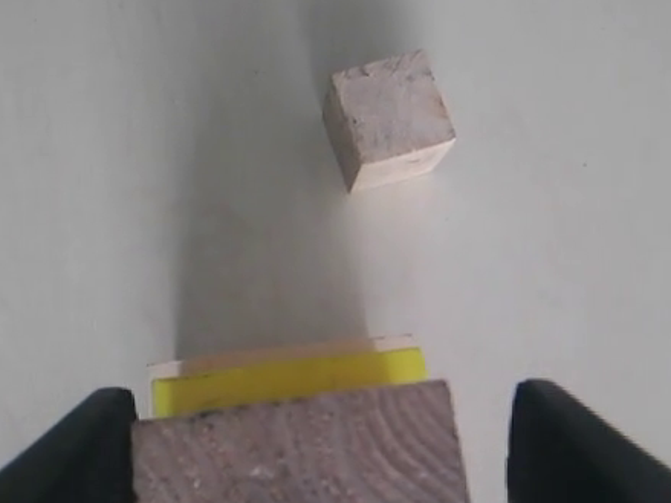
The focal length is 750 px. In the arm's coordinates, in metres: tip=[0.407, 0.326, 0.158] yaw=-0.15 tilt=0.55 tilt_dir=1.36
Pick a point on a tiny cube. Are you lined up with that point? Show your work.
Tiny cube: pixel (387, 121)
Where the gripper would land: (324, 443)
Error right in the image ≈ 0.033 m
Error up in the image ≈ 0.107 m
Image right, in the arm's axes = (cos(yaw), sin(yaw)) = (cos(-0.15), sin(-0.15)) = (0.989, -0.149)
Image up, in the arm's axes = (-sin(yaw), cos(yaw)) = (0.149, 0.989)
Move = error right * image right + error up * image up = 0.033 * (0.989, -0.149) + 0.107 * (0.149, 0.989) = (0.049, 0.101) m
Target = tip + move = (0.407, 0.326) + (0.049, 0.101) = (0.456, 0.427) m
Length of the move = sqrt(0.049^2 + 0.101^2) = 0.112 m
Lined up (within 0.02 m)? 0.112 >= 0.02, so no
